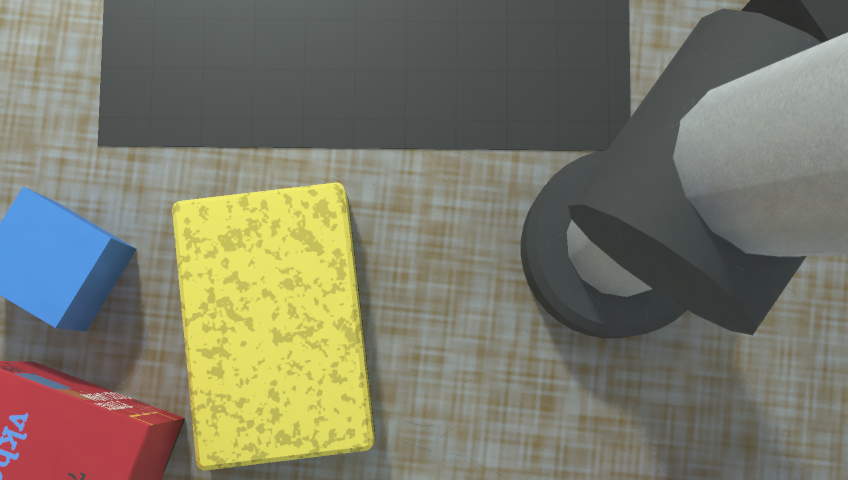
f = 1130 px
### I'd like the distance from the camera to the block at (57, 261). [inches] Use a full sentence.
Along the camera's viewing axis, the block at (57, 261) is 18.2 inches out.

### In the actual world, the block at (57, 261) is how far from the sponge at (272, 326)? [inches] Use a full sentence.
The block at (57, 261) and the sponge at (272, 326) sit about 3.6 inches from each other.

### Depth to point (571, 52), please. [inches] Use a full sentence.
The image puts point (571, 52) at a depth of 20.4 inches.

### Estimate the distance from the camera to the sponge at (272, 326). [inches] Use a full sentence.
The sponge at (272, 326) sits 18.7 inches from the camera.

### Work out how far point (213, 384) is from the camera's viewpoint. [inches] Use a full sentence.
The z-distance from the camera to point (213, 384) is 18.6 inches.

